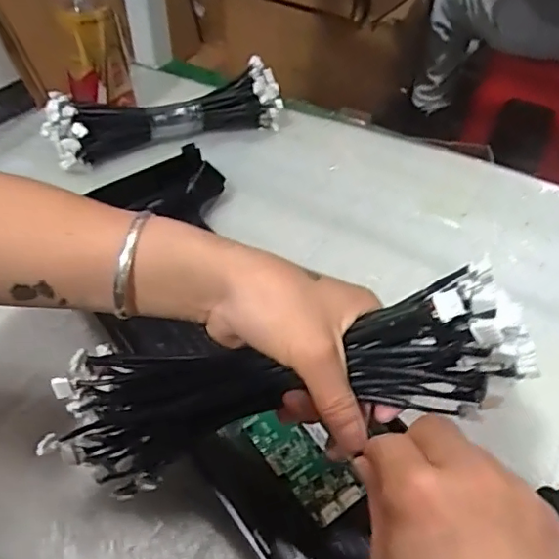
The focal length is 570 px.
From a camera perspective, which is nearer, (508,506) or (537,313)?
(508,506)

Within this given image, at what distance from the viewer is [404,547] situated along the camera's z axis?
203 millimetres

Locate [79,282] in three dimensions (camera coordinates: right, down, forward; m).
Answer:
(-0.102, 0.002, 0.290)

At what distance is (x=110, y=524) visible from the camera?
375 millimetres

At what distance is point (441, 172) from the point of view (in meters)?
0.647

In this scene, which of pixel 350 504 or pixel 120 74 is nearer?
pixel 350 504

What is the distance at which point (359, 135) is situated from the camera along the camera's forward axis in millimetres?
697

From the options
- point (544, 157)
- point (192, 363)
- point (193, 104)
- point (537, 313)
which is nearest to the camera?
point (192, 363)

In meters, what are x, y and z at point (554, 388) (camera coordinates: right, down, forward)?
(0.217, 0.086, 0.446)

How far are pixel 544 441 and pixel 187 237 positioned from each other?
1.022ft

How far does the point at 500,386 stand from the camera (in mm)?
254

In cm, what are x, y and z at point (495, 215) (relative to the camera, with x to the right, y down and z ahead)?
(22.7, -6.7, 59.3)

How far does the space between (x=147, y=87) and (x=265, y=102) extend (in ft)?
0.714

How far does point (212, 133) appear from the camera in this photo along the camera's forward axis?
0.685 m

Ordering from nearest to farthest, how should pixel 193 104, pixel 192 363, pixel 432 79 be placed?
pixel 192 363 < pixel 193 104 < pixel 432 79

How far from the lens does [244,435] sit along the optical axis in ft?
1.356

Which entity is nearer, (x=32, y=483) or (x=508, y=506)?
(x=508, y=506)

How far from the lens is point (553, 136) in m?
1.634

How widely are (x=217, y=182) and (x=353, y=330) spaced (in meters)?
0.363

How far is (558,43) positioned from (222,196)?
125.6 cm

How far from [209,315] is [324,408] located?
75 mm

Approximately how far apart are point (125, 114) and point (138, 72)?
187 mm

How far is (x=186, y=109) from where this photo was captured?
0.647 meters
